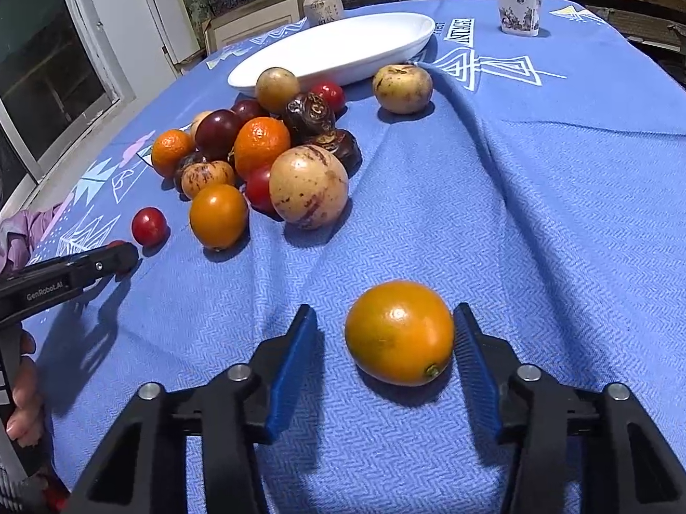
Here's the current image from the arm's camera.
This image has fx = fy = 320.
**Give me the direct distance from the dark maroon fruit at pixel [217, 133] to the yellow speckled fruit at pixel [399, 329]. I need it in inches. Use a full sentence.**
The vector from the dark maroon fruit at pixel [217, 133] to the yellow speckled fruit at pixel [399, 329] has a length of 7.4 in.

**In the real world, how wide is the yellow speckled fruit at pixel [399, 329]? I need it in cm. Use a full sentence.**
The breadth of the yellow speckled fruit at pixel [399, 329] is about 3.6 cm.

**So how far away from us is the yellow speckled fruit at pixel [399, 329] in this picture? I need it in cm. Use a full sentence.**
The distance between the lens and the yellow speckled fruit at pixel [399, 329] is 9.4 cm.

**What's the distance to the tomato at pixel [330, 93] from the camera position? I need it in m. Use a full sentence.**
The tomato at pixel [330, 93] appears at a camera distance of 0.241 m.

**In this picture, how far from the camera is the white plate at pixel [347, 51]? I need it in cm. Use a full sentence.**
In camera coordinates, the white plate at pixel [347, 51] has a depth of 36.9 cm.

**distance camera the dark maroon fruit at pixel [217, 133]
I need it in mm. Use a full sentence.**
From the lens, the dark maroon fruit at pixel [217, 133] is about 195 mm away.

